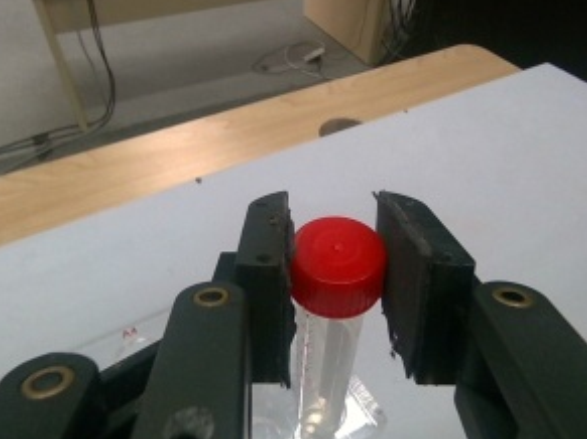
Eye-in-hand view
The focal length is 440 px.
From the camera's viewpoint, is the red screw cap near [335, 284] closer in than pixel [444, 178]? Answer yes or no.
Yes
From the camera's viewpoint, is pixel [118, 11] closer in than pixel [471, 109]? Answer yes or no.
No
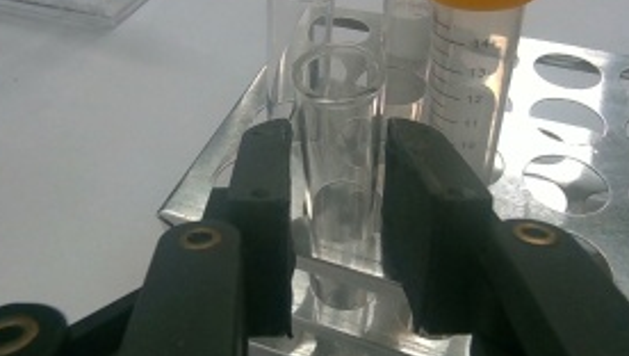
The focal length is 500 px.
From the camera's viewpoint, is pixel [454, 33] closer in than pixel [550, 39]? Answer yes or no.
Yes
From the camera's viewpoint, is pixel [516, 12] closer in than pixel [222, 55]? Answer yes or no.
Yes
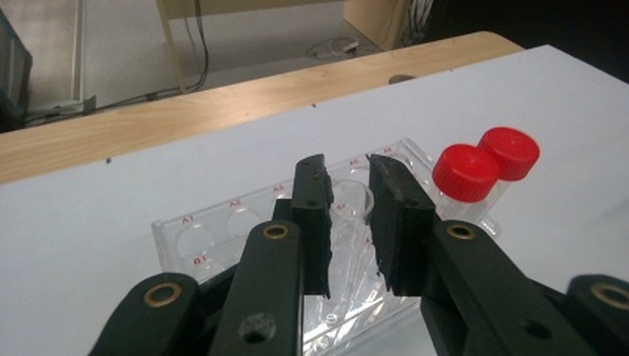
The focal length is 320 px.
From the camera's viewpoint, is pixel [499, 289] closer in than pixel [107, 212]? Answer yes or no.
Yes
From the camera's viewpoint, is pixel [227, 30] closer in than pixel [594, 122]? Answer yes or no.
No
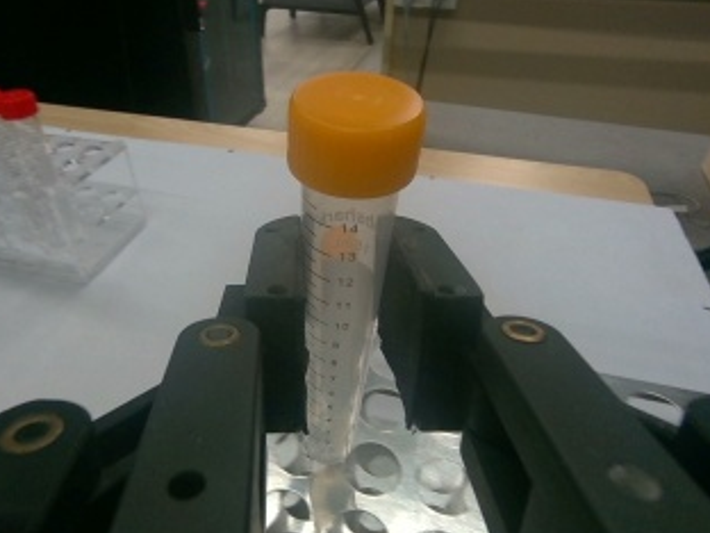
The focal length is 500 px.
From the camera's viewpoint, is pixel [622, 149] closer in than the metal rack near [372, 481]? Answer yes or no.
No
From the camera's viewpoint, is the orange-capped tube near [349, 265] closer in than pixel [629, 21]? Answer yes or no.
Yes
